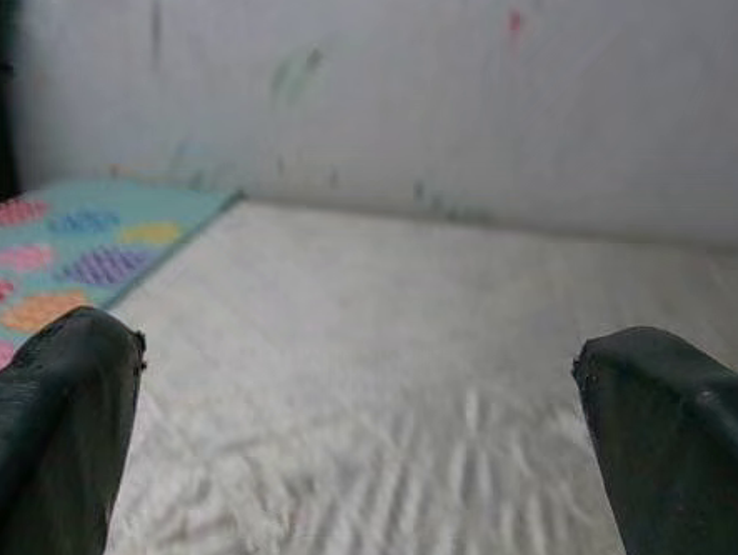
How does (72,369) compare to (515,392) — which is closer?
(72,369)

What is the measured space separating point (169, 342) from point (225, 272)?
236 mm

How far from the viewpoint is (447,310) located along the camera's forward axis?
1.03 metres

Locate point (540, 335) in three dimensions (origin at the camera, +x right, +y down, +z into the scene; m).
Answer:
(0.239, 0.083, 0.982)

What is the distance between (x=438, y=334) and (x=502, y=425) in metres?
0.21

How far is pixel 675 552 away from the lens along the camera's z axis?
81 mm

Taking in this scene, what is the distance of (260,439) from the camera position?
28.29 inches

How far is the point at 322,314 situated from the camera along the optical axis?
99.5 centimetres

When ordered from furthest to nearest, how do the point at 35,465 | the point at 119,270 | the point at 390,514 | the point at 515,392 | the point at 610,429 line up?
the point at 119,270
the point at 515,392
the point at 390,514
the point at 610,429
the point at 35,465

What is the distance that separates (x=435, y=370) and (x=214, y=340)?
295 mm

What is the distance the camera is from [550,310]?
1.06 meters

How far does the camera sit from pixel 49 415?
67 mm

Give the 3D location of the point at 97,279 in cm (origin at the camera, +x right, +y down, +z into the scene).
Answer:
(-42.7, 0.2, 104.1)

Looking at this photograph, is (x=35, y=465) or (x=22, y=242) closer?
(x=35, y=465)

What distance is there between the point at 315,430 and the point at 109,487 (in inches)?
26.34

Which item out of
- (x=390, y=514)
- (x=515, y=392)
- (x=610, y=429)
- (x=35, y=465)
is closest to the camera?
(x=35, y=465)

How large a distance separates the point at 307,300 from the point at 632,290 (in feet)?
1.73

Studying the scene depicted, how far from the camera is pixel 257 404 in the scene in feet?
2.55

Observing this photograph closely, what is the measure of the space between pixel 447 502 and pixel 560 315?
1.526ft

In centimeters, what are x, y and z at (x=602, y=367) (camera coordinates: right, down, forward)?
(3.3, 1.3, 10.1)

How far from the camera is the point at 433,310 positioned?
1.03 meters

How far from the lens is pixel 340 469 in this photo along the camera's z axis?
0.69 meters

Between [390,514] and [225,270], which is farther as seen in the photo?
[225,270]
